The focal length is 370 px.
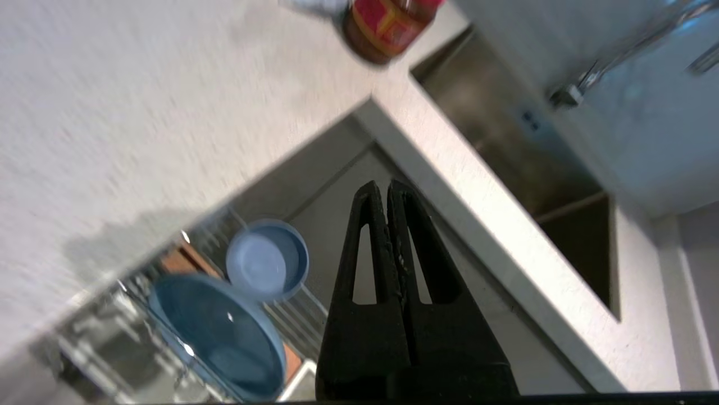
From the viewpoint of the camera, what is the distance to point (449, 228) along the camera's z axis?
1.603ft

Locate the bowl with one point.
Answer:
[267,260]

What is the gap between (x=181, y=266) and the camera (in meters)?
0.502
